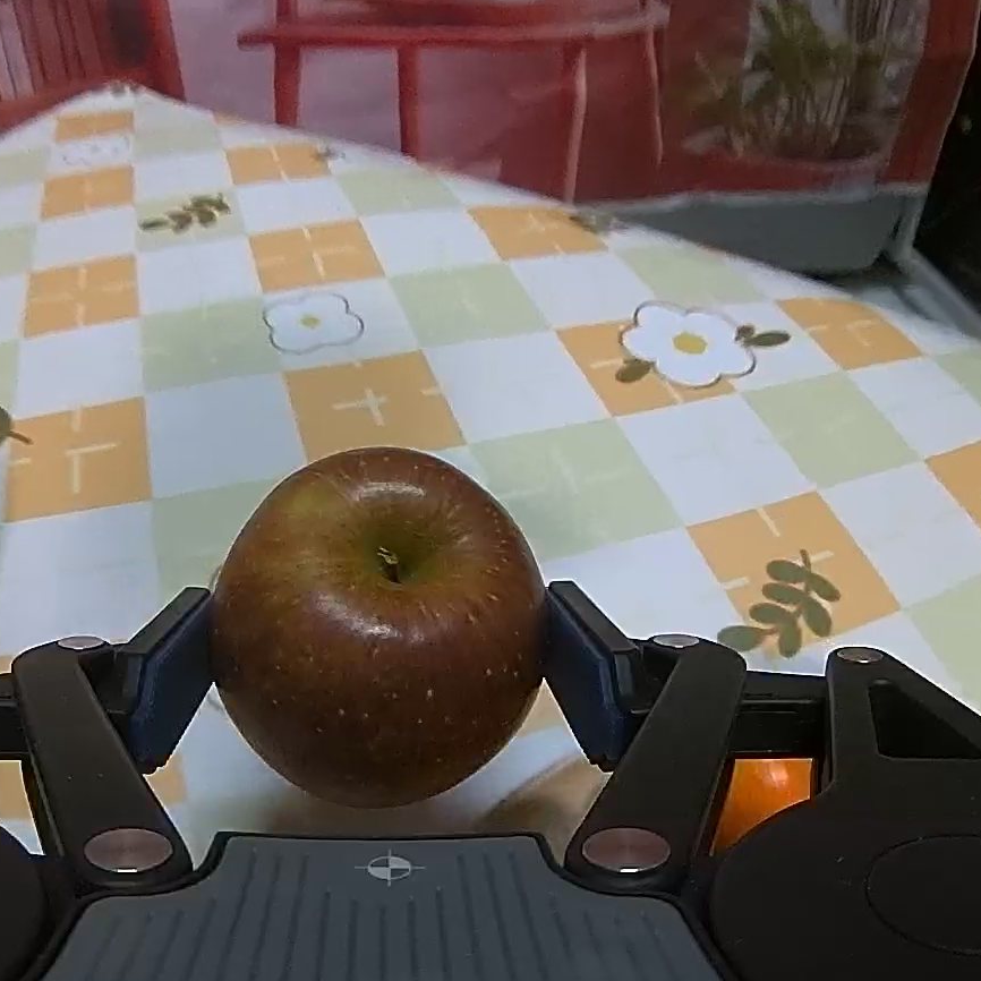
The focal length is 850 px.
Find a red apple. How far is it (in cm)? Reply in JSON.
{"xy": [376, 602], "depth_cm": 11.9}
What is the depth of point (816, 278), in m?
1.12
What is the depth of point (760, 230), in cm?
103.9
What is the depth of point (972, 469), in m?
0.27
